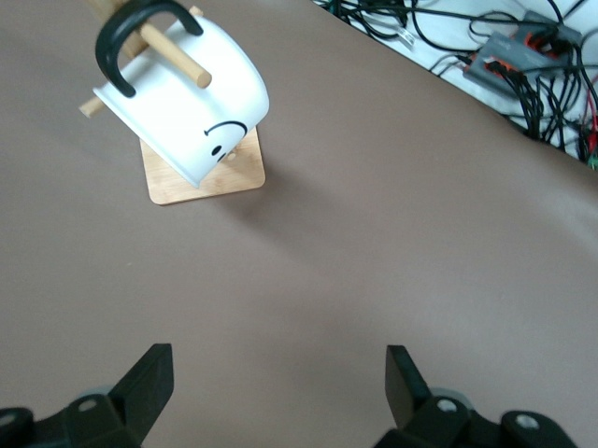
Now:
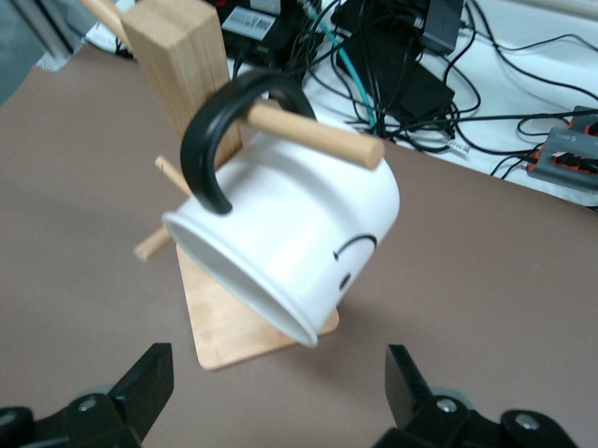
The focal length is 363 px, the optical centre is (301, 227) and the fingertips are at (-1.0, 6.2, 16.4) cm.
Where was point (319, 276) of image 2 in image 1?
[193, 146]
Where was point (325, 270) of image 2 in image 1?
[200, 142]
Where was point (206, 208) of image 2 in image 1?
[118, 90]
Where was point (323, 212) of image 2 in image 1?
[199, 102]
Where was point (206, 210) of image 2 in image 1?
[118, 92]
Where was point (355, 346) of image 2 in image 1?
[275, 202]
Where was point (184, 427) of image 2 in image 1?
[139, 243]
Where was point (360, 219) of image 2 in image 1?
[226, 110]
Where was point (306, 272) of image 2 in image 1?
[183, 142]
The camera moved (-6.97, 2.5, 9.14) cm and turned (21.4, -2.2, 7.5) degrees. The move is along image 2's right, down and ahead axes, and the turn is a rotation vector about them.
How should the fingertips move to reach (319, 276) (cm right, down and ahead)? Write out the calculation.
Same point in image 1: (193, 146)
Lens distortion: small
Corrected for the turn = (193, 146) rotated by (-21.4, 2.2, -7.5) degrees = (208, 297)
Parallax in x = 208 - 319 = -111 px
Pixels from centre = 208 - 301 = -93 px
Depth = (focal length * move right - pixels from centre * move ahead) / parallax = (363 * (-6.97) - (-93) * 9.14) / (-111) = (-2530.11 - (-850.02)) / (-111) = -1680.09 / (-111) = 15.1 cm
Right of the camera = (x - centre x) * depth / focal length = (319 - 301) * 15.1 / 363 = 0.7 cm
Down from the camera = (y - centre y) * depth / focal length = (276 - 227) * 15.1 / 363 = 2.0 cm
From the fingertips = (right, down, depth) - fingertips = (0.7, 2.0, 15.1) - (-1.0, 6.2, 16.4) = (1.7, -4.2, -1.3) cm
Between the fingers? no
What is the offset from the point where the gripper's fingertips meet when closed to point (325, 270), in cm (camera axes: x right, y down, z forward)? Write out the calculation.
Same point in image 1: (200, 142)
Lens distortion: small
Corrected for the turn = (200, 142) rotated by (-21.4, 2.2, -7.5) degrees = (215, 292)
Parallax in x = 215 - 325 = -110 px
Pixels from centre = 215 - 301 = -86 px
Depth = (focal length * move right - pixels from centre * move ahead) / parallax = (363 * (-6.97) - (-86) * 9.14) / (-110) = (-2530.11 - (-786.04)) / (-110) = -1744.07 / (-110) = 15.9 cm
Right of the camera = (x - centre x) * depth / focal length = (325 - 301) * 15.9 / 363 = 1.1 cm
Down from the camera = (y - centre y) * depth / focal length = (270 - 227) * 15.9 / 363 = 1.9 cm
From the fingertips = (right, down, depth) - fingertips = (1.1, 1.9, 15.9) - (-1.0, 6.2, 16.4) = (2.1, -4.3, -0.5) cm
Between the fingers? no
